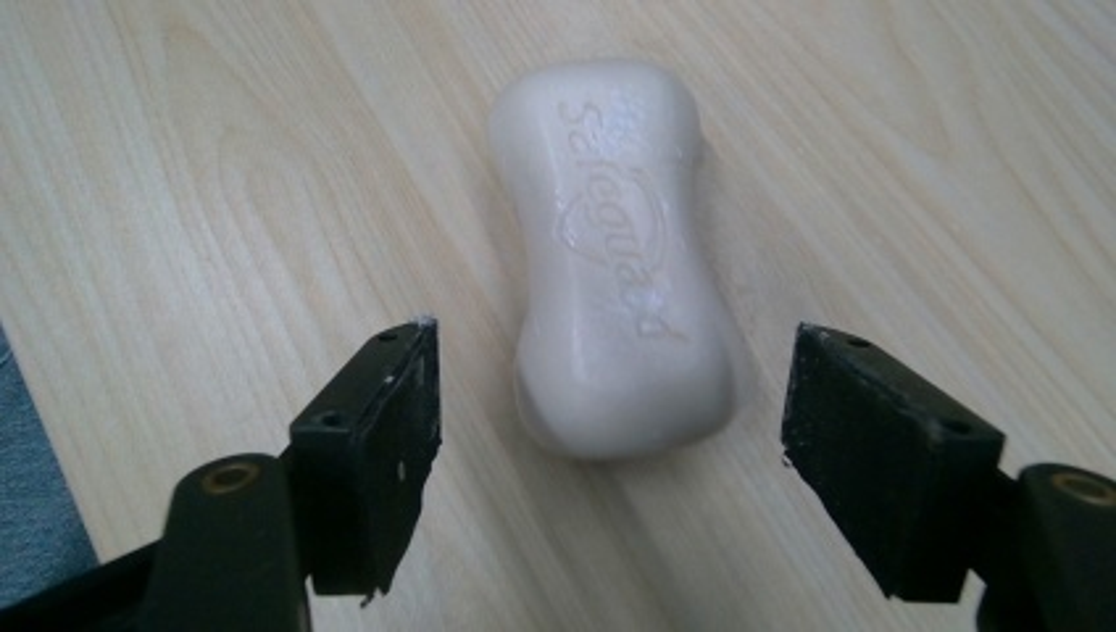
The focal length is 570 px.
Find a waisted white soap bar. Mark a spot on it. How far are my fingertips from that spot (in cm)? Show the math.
Where the fingertips would meet: at (602, 349), depth ≈ 11.2 cm
Waisted white soap bar: at (625, 380), depth ≈ 11.5 cm
Ahead = object depth - fingertip depth = 11.5 - 11.2 = 0.3 cm
Right of the fingertips ≈ 0.5 cm
Down from the fingertips ≈ 0.6 cm
Straight-line distance = sqrt(ahead^2 + right^2 + down^2) = sqrt(0.3^2 + 0.5^2 + 0.6^2) = 0.8 cm
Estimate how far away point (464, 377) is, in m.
0.14
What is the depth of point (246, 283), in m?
0.15
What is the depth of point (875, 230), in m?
0.15
